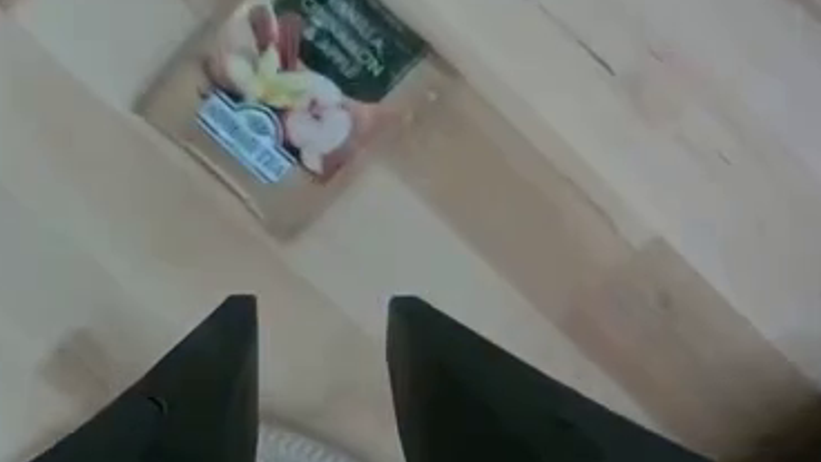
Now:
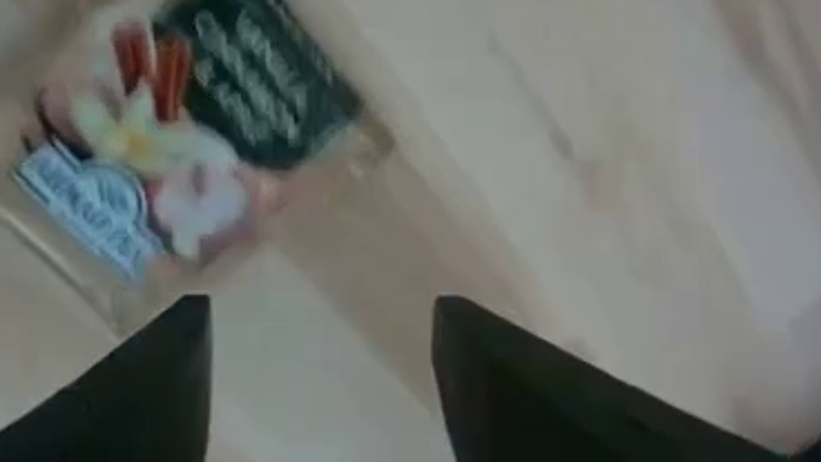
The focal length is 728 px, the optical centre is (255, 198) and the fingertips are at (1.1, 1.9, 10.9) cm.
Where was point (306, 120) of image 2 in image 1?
[385, 60]
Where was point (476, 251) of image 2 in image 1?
[541, 154]
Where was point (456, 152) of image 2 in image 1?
[509, 77]
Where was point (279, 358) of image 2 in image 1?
[394, 254]
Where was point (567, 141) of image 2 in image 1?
[605, 61]
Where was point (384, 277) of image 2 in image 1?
[468, 182]
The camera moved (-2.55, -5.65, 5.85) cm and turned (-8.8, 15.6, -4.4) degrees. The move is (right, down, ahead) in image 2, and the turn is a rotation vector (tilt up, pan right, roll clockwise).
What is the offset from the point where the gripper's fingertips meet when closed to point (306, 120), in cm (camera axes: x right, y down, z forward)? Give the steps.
In image 1: (385, 60)
Lens distortion: small
Without the rotation = (385, 60) rotated by (8.8, -15.6, 4.4) degrees = (201, -55)
Parallax in y = -55 - 120 = -175 px
Pixels from centre = -55 - 198 = -253 px
Depth = (focal length × move down - pixels from centre × move ahead) / parallax = (728 × (-5.65) - (-253) × 5.85) / (-175) = (-4113.2 - (-1480.05)) / (-175) = -2633.15 / (-175) = 15.0 cm
Right of the camera = (x - centre x) × depth / focal length = (306 - 255) × 15.0 / 728 = 1.1 cm
Down from the camera = (y - centre y) × depth / focal length = (120 - 198) × 15.0 / 728 = -1.6 cm
Offset = (right, down, depth) - fingertips = (1.1, -1.6, 15.0) - (1.1, 1.9, 10.9) = (0.0, -3.5, 4.1) cm
Between the fingers? no
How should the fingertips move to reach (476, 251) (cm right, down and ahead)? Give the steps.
In image 1: (541, 154)
Lens distortion: small
Without the rotation = (541, 154) rotated by (8.8, -15.6, 4.4) degrees = (339, 60)
Parallax in y = 60 - 251 = -191 px
Pixels from centre = 60 - 198 = -138 px
Depth = (focal length × move down - pixels from centre × move ahead) / parallax = (728 × (-5.65) - (-138) × 5.85) / (-191) = (-4113.2 - (-807.3)) / (-191) = -3305.9 / (-191) = 17.3 cm
Right of the camera = (x - centre x) × depth / focal length = (476 - 255) × 17.3 / 728 = 5.3 cm
Down from the camera = (y - centre y) × depth / focal length = (251 - 198) × 17.3 / 728 = 1.3 cm
Offset = (right, down, depth) - fingertips = (5.3, 1.3, 17.3) - (1.1, 1.9, 10.9) = (4.2, -0.6, 6.4) cm
Between the fingers? no
